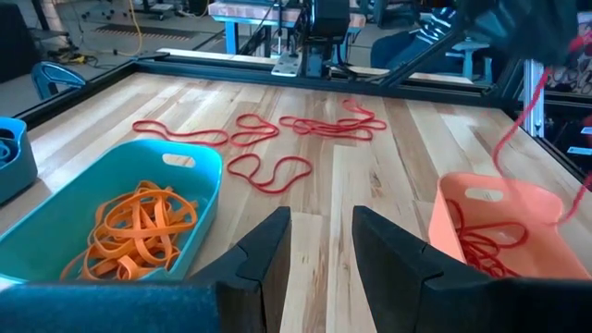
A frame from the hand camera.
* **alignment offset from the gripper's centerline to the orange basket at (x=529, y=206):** 7.7 in to the right, 2.6 in down
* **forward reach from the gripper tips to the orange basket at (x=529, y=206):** 5.6 in
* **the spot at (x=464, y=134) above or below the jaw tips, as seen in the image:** above
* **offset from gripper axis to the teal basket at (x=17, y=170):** 11.1 in to the left, 1.7 in down
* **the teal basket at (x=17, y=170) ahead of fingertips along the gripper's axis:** 6.7 in
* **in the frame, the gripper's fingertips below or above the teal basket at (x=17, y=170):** below
